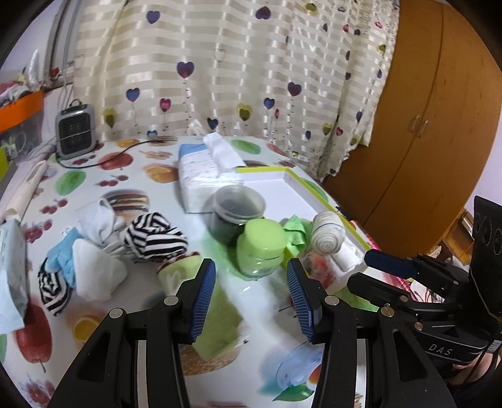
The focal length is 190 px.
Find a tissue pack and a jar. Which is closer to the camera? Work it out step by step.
Tissue pack: at (206, 169), depth ≈ 27.5 cm
Jar: at (262, 243), depth ≈ 20.6 cm
Compare the depths: 20.6 < 27.5
Closer to the camera: jar
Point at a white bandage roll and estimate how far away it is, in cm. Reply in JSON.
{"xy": [328, 230], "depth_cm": 23.6}
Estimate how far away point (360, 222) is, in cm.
101.4
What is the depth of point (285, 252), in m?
0.248
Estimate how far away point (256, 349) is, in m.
0.168
